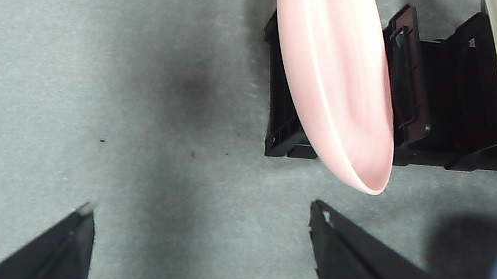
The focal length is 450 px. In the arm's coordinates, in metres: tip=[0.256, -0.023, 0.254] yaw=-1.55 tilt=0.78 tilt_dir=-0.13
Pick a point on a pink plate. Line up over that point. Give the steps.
Pink plate: at (334, 61)
Going straight down, the gripper lands at: (160, 273)
Error right in the picture ≈ 0.134 m
Error up in the picture ≈ 0.159 m
Picture right, in the arm's axes = (cos(yaw), sin(yaw)) = (cos(-1.55), sin(-1.55)) = (0.021, -1.000)
Picture up, in the arm's axes = (-sin(yaw), cos(yaw)) = (1.000, 0.021)
Move = error right × picture right + error up × picture up = 0.134 × (0.021, -1.000) + 0.159 × (1.000, 0.021) = (0.162, -0.131) m
Goal = tip + move = (0.256, -0.023) + (0.162, -0.131) = (0.418, -0.154) m
Distance to move = √(0.162² + (-0.131)²) = 0.208 m
Lined up to begin with (within 0.02 m)? 0.208 ≥ 0.02, so no
